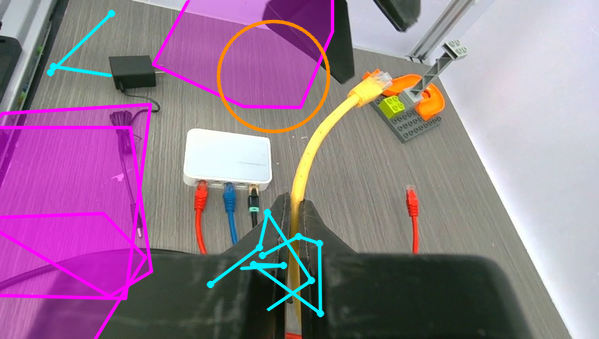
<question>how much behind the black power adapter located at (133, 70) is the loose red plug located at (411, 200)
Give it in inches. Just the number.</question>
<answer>2.6</answer>
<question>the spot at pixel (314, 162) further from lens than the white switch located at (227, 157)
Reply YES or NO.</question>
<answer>YES</answer>
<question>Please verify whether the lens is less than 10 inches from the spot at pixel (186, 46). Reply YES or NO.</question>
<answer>NO</answer>
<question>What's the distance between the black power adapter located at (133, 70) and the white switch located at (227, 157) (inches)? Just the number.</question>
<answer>6.6</answer>
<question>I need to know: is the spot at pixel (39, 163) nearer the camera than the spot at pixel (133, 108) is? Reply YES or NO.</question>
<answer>YES</answer>
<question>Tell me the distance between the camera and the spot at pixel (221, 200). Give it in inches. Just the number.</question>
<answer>14.4</answer>
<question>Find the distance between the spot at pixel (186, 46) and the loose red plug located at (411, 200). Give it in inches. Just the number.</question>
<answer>16.3</answer>
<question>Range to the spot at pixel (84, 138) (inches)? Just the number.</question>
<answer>13.6</answer>
